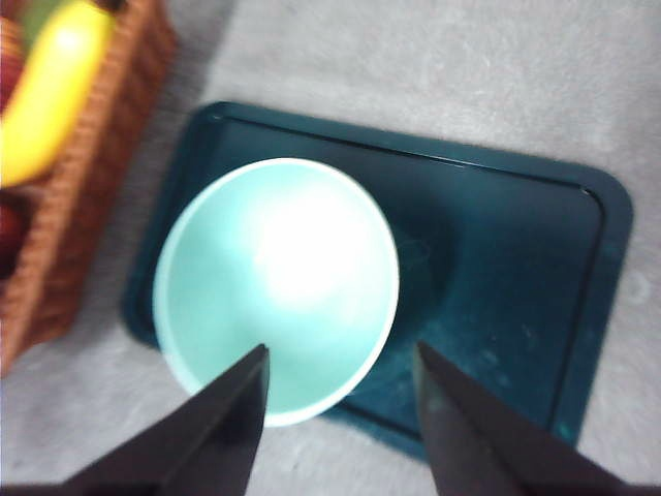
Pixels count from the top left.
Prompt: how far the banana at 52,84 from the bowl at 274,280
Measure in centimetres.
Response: 17.7 centimetres

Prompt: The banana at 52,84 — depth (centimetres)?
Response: 27.8 centimetres

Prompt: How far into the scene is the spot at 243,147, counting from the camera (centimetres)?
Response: 30.0 centimetres

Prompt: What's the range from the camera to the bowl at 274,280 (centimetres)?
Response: 27.0 centimetres

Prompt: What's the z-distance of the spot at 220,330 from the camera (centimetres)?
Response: 25.0 centimetres

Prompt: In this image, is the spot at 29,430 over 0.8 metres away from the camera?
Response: no

